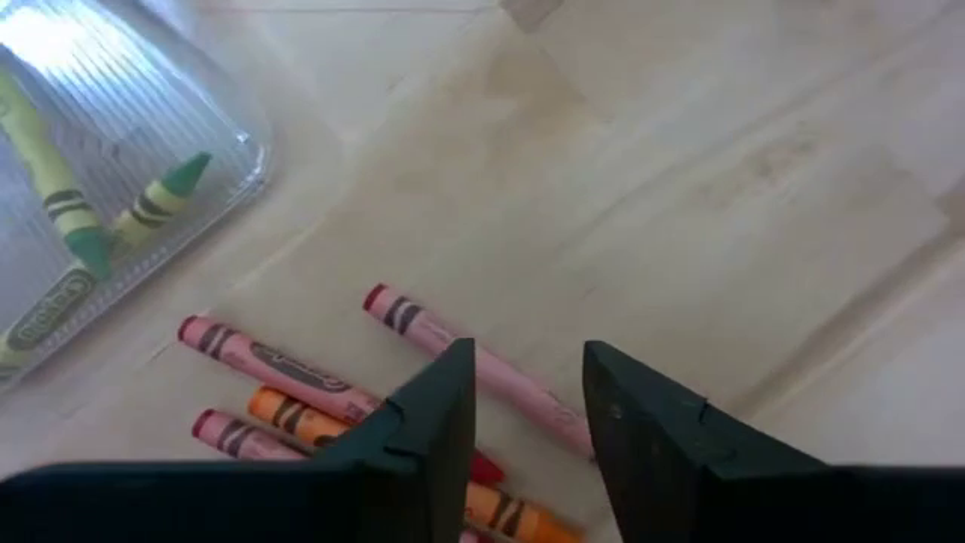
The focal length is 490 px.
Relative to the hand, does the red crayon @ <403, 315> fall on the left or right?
Left!
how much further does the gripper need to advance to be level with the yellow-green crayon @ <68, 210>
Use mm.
Still 40 millimeters.
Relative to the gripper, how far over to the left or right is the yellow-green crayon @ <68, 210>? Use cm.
13.0 centimeters left, roughly.
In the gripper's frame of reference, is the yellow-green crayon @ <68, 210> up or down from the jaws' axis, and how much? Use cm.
It's 2.6 centimeters up in the gripper's frame.
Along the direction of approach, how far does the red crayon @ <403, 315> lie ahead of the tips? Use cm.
I'd say 2.0 centimeters.
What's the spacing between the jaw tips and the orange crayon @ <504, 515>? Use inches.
approx 1.6 inches
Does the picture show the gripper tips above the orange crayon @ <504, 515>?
Yes.
